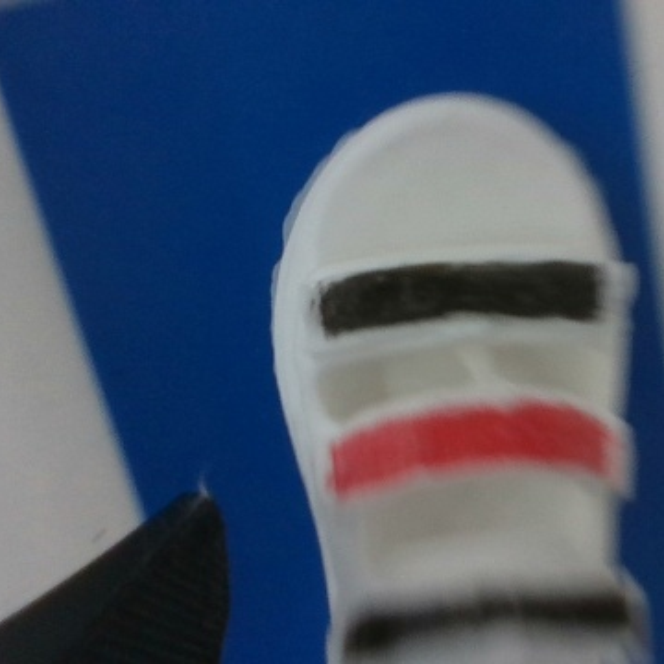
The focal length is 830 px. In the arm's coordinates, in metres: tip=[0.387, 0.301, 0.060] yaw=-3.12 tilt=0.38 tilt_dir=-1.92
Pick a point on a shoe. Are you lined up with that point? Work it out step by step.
Shoe: pixel (463, 443)
Going straight down, the gripper lands at: (474, 561)
Gap right in the image ≈ -0.002 m
Gap up in the image ≈ 0.017 m
Image right, in the arm's axes = (cos(yaw), sin(yaw)) = (cos(-3.12), sin(-3.12)) = (-1.000, -0.022)
Image up, in the arm's axes = (-sin(yaw), cos(yaw)) = (0.022, -1.000)
Move = gap right · image right + gap up · image up = -0.002 · (-1.000, -0.022) + 0.017 · (0.022, -1.000) = (0.002, -0.017) m
New position = tip + move = (0.387, 0.301) + (0.002, -0.017) = (0.389, 0.284) m
Distance to move = √(0.002² + (-0.017)²) = 0.017 m
Lined up (within 0.02 m)? 0.017 < 0.02, so yes
